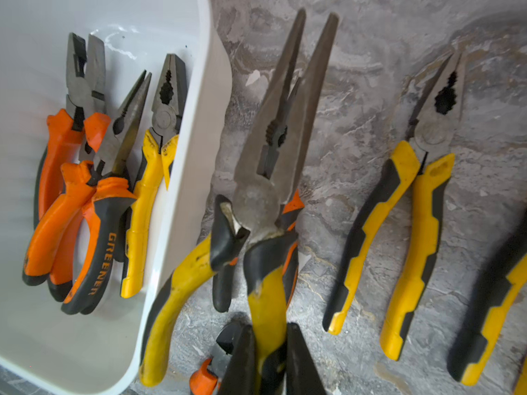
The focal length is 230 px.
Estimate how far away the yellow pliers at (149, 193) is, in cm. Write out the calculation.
Physical size ≈ 17.8 cm
Edges: (129, 297), (177, 56)
Size in the image = √((177 − 129)² + (297 − 56)²) = 246 px
Depth = focal length × physical size / size in the image = 230 × 17.8 / 246 = 16.6 cm
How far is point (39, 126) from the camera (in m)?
0.187
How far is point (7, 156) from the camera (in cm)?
17.4
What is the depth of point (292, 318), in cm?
17.7
